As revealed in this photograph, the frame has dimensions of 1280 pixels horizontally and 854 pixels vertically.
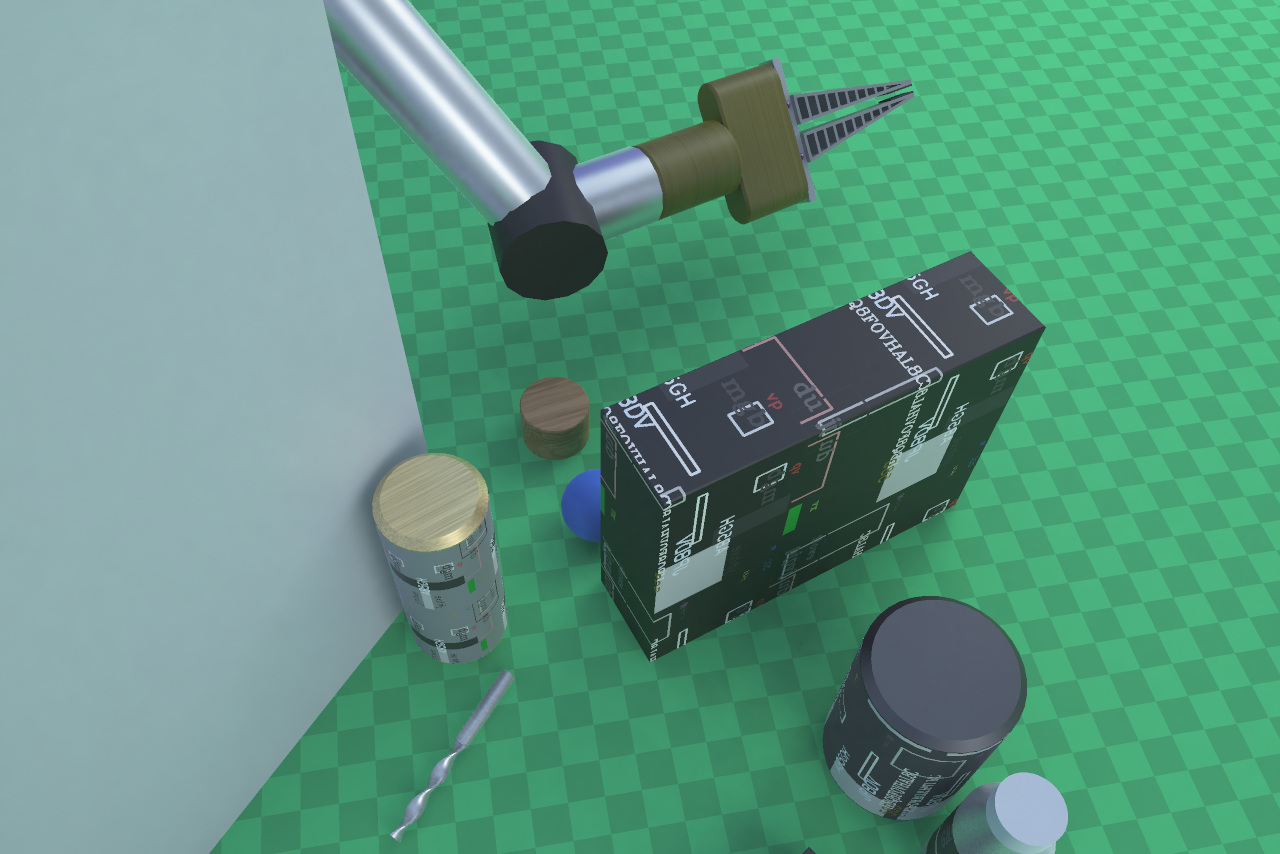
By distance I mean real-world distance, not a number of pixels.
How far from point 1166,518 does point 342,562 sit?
481mm

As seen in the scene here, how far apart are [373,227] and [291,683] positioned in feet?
0.784

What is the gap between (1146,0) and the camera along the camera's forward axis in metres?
0.972

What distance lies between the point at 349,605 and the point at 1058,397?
462mm

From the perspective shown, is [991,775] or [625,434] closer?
[625,434]

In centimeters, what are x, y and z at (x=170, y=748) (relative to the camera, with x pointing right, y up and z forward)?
(-19.8, -13.5, 46.0)

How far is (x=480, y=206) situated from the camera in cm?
61.9

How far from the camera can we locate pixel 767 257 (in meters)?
0.777

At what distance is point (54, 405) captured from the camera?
0.319 m

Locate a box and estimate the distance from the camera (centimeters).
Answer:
(803,449), 49.0 centimeters

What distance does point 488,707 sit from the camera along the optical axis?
572 millimetres

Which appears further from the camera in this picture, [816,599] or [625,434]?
[816,599]

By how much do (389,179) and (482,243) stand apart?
0.098 meters

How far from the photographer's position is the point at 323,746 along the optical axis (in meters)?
0.566

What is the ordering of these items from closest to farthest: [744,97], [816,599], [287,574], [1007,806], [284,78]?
1. [284,78]
2. [1007,806]
3. [287,574]
4. [816,599]
5. [744,97]

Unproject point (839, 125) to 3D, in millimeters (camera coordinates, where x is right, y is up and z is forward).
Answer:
(133, 202, 730)

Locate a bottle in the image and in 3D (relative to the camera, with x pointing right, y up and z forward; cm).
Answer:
(1004, 819), at (15.0, -16.1, 44.9)

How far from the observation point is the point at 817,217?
0.801 m

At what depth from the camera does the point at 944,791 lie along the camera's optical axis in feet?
1.685
